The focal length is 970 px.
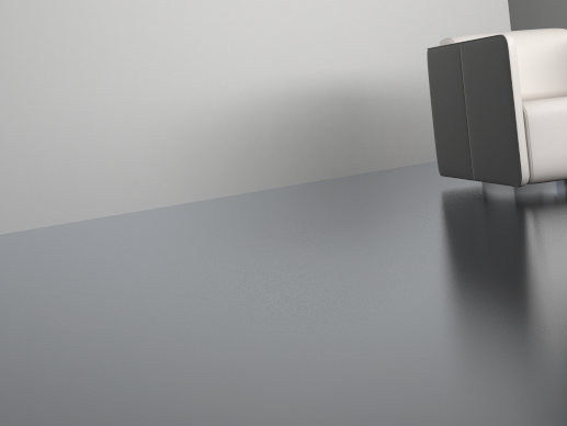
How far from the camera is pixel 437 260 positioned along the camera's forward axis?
8.94 feet

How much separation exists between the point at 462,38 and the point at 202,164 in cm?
153

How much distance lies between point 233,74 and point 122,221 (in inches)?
43.9

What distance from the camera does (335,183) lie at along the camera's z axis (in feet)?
17.4

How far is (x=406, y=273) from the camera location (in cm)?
259

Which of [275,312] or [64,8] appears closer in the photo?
[275,312]

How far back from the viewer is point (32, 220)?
4.57 m

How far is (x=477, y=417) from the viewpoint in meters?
1.47

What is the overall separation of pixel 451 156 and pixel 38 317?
2404mm

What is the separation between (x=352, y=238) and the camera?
10.8ft

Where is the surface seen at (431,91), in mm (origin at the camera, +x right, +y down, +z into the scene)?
(704, -567, 4563)

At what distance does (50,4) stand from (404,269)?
2.63 m

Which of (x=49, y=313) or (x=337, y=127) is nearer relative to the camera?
(x=49, y=313)

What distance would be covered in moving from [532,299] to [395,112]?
3.87 metres

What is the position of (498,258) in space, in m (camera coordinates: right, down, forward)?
(0.58, 0.12, 2.66)

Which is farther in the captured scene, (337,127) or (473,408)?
(337,127)

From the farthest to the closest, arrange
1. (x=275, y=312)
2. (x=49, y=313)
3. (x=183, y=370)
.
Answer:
(x=49, y=313)
(x=275, y=312)
(x=183, y=370)

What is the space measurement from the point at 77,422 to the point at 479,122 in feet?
9.08

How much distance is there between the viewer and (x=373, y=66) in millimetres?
5815

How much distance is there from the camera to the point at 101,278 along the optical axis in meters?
3.03

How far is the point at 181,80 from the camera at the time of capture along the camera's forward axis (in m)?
5.00

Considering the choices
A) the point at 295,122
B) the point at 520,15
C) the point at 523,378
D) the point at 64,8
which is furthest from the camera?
the point at 520,15

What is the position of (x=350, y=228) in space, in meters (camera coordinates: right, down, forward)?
(0.24, 0.05, 3.52)
